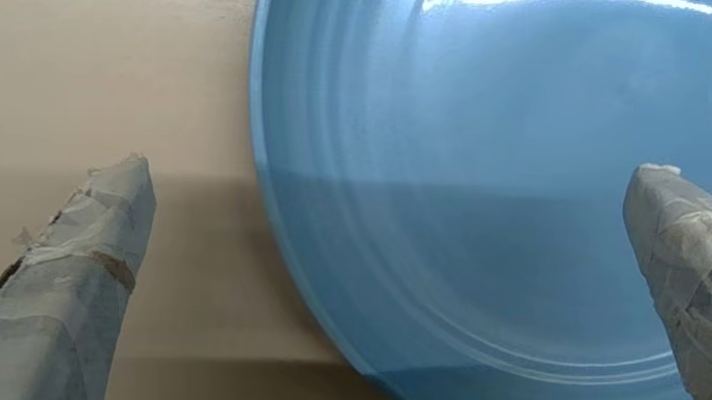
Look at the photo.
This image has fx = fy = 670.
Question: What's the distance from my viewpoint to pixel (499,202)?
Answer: 18 centimeters

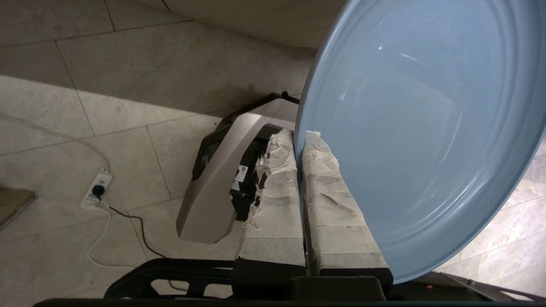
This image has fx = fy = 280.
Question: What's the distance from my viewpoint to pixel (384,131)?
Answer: 16 centimeters

